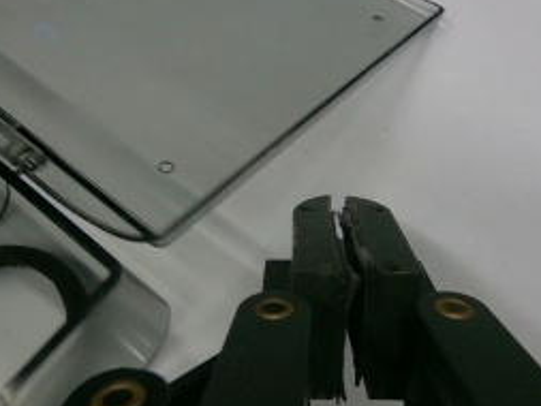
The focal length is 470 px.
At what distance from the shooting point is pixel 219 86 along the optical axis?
14.8 cm

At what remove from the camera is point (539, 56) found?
14.4 cm

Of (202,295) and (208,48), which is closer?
(202,295)

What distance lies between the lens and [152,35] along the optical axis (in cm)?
15.9

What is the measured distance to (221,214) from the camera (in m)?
0.130

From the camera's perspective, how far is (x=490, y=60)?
0.145 m

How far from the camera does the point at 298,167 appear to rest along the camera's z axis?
0.441 ft

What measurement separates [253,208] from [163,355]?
0.045m

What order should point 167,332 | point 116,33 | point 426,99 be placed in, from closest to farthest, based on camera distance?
point 167,332
point 426,99
point 116,33

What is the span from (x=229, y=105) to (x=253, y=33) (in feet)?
0.099

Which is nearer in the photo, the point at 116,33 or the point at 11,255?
the point at 11,255

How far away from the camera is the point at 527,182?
126mm

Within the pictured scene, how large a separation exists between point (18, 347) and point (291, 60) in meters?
0.113

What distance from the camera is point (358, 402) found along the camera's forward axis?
10.6 cm

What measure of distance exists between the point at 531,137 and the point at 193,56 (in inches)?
4.26

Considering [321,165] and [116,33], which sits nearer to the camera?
[321,165]

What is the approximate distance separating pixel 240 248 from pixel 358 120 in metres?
0.053

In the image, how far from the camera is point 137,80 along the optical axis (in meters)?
0.151

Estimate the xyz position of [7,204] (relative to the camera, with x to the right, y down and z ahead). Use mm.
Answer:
(-74, 0, 136)

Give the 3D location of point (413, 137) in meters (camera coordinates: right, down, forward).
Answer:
(0.043, -0.019, 0.135)

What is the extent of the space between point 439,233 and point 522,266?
2.3 centimetres

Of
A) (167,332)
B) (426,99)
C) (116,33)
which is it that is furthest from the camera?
(116,33)

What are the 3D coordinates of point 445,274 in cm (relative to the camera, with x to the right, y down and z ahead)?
(4.6, 1.9, 11.8)
